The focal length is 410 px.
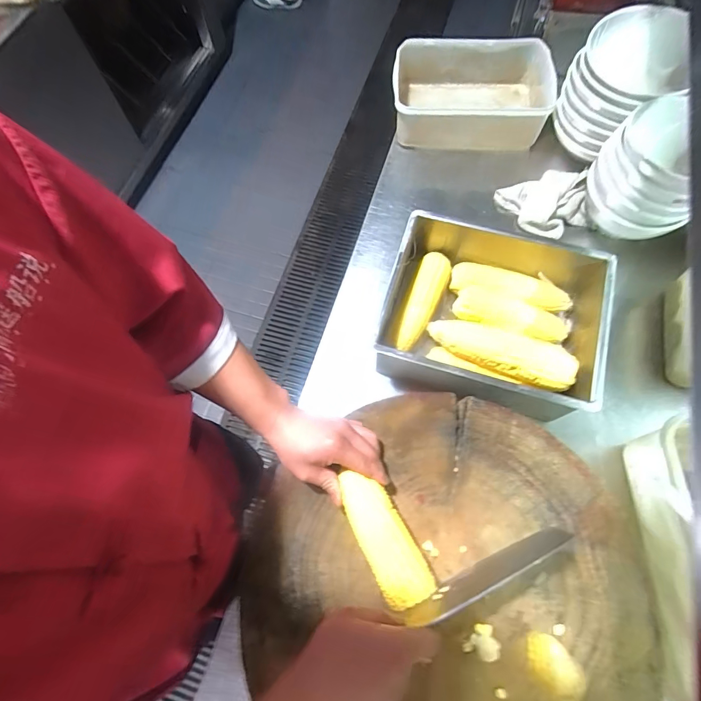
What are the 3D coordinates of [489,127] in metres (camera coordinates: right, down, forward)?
(0.259, -0.417, 0.774)

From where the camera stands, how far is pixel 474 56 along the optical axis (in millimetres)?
821

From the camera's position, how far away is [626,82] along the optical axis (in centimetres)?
75.1

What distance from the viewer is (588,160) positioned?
754 mm

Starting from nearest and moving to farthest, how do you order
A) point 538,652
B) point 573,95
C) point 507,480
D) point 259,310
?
point 538,652 → point 507,480 → point 573,95 → point 259,310

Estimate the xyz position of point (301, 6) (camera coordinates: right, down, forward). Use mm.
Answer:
(-256, -1806, 2173)

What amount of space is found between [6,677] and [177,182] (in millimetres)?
1930

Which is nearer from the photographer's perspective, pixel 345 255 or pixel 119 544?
pixel 119 544

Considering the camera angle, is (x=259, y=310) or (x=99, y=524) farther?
(x=259, y=310)

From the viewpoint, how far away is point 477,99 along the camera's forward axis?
2.949 feet

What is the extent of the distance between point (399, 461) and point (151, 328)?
0.331 m

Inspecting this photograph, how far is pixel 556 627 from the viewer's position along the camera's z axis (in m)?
0.460

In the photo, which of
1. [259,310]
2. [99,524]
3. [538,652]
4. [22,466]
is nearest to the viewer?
[22,466]

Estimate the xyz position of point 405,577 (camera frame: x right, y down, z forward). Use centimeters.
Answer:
(5.9, 24.2, 44.1)

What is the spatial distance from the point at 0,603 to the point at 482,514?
46.3 cm

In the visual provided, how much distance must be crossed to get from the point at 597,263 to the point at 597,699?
527 mm

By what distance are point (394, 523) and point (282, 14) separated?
273.5 centimetres

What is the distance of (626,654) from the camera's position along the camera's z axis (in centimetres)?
44.2

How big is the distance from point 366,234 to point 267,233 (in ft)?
3.675

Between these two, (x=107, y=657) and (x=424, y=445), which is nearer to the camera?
(x=107, y=657)

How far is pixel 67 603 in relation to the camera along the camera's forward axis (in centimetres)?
23.0

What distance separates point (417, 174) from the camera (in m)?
0.865

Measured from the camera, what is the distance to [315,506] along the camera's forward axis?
1.653ft
